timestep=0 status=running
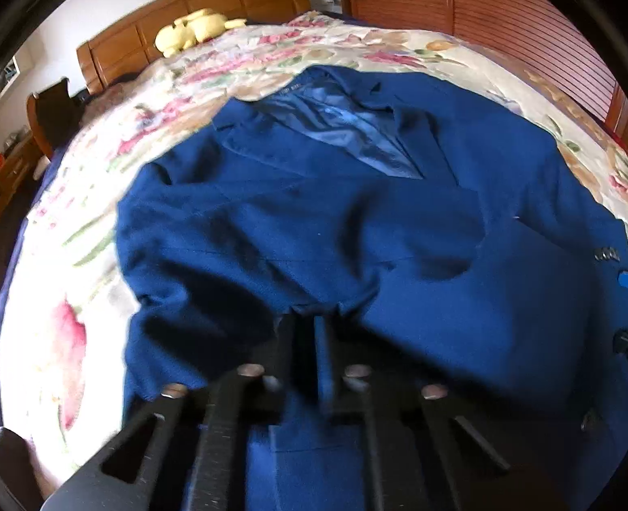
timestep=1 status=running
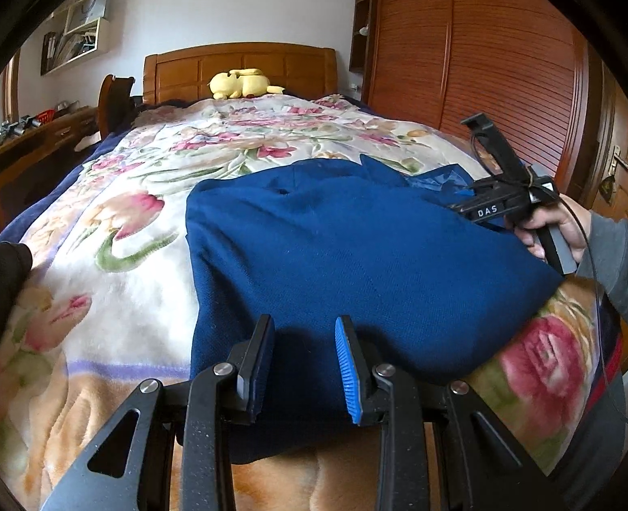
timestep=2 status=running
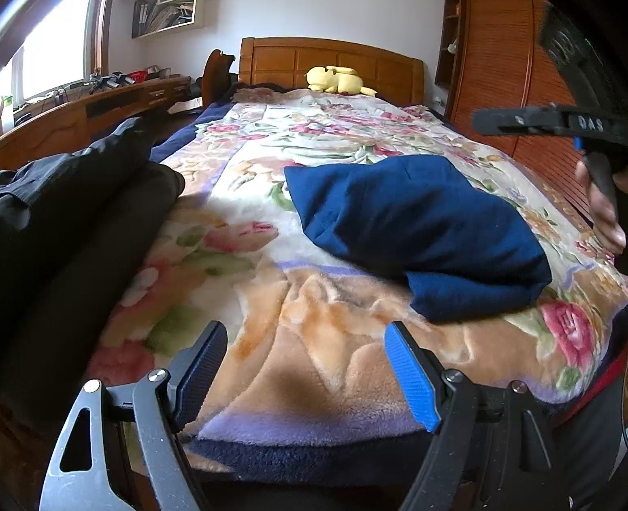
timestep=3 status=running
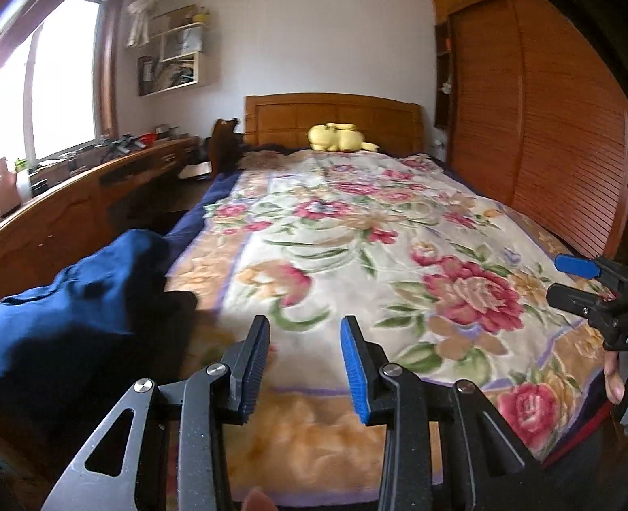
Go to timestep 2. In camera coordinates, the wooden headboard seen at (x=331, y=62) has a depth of 141.0 centimetres.
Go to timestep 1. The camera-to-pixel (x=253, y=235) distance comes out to 19.1 centimetres.
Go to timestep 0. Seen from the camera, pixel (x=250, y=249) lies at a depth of 13.6 centimetres.
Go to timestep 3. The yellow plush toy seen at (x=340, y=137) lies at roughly 153.2 centimetres from the camera.
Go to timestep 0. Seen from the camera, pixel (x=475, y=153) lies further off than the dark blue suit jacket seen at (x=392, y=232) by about 4.2 centimetres.
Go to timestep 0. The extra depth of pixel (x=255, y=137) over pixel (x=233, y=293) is 9.3 centimetres.
